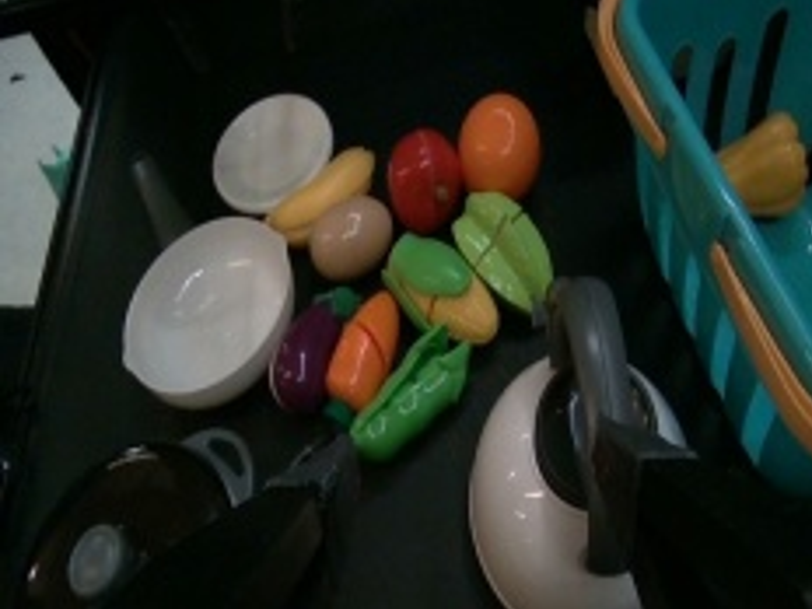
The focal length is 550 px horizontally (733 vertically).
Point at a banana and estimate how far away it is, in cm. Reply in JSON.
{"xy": [348, 176], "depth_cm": 38.5}
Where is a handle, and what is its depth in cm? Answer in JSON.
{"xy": [607, 50], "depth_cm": 27.9}
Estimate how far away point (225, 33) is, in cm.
53.7
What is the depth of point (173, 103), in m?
0.501
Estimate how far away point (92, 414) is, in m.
0.372
